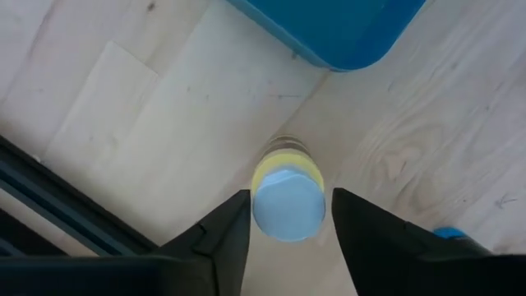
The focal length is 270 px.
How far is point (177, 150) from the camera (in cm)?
19.6
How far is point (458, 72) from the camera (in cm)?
17.5
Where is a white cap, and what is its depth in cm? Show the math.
Location: (287, 204)
Opposite edges: (257, 188), (322, 221)
Apparent span = √((322 - 257)² + (221 - 188)²) = 73 px
Physical span ≈ 2.6 cm
Distance from the camera = focal length × physical span / apparent span = 270 × 2.6 / 73 = 9.6 cm
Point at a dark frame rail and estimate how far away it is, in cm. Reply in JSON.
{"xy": [66, 222], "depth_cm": 19.3}
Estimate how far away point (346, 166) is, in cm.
19.0
